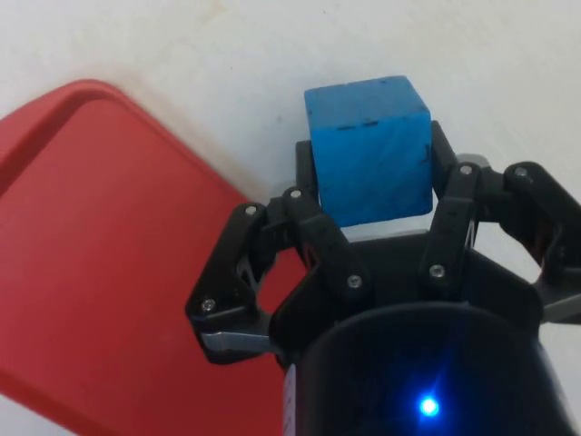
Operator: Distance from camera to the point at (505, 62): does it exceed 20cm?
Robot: Yep
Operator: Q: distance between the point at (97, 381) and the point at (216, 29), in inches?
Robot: Around 11.9in
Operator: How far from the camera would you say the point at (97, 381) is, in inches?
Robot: Around 18.3in
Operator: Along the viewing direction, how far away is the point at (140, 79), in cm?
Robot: Around 35.1cm
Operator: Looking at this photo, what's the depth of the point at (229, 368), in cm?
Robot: Around 47.3cm
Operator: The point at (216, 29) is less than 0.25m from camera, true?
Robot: Nope
